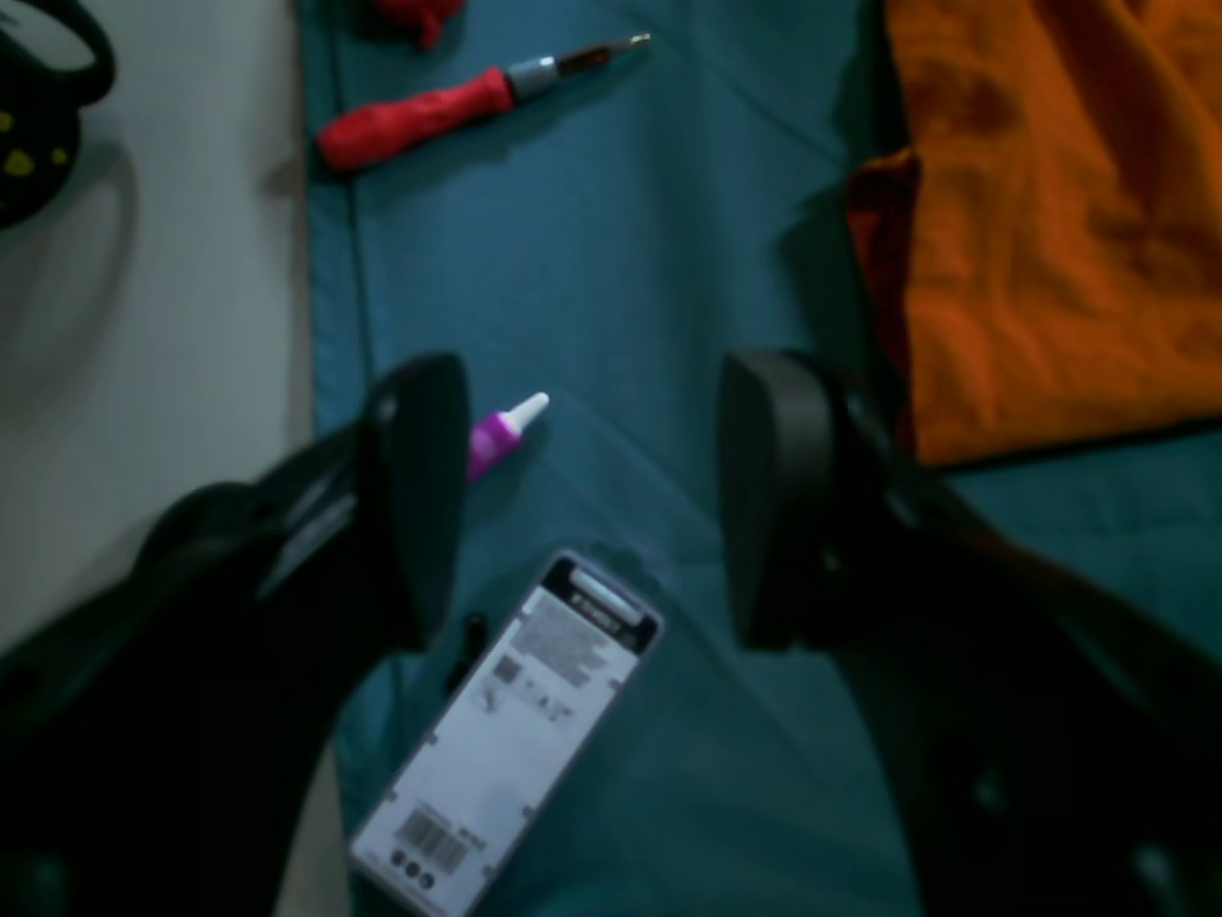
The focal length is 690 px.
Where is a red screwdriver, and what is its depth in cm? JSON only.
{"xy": [463, 99], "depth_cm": 27.7}
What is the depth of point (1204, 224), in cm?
25.1
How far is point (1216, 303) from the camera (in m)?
0.25
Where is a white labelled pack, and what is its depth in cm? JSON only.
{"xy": [508, 752], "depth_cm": 23.9}
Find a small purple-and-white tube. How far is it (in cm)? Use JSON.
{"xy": [504, 428], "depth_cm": 25.9}
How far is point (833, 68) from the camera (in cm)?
28.0
